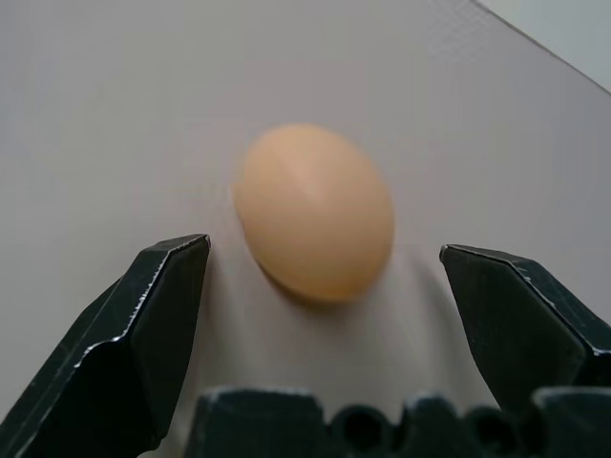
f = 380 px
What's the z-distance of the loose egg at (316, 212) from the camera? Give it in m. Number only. 0.099
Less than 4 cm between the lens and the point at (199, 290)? no
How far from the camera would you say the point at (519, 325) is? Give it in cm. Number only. 7.0
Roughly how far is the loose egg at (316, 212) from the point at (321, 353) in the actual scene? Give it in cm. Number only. 3.8
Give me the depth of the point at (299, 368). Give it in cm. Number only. 9.9
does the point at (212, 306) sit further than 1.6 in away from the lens yes
